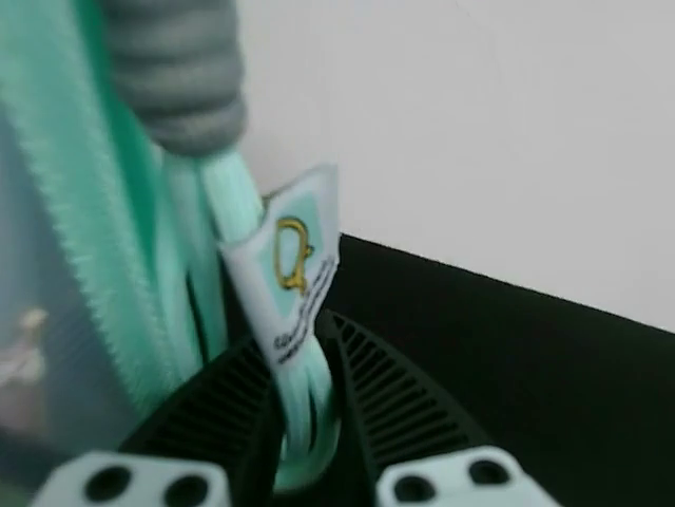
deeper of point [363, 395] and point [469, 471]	Point [363, 395]
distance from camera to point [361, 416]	0.093 m
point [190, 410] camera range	0.091 m
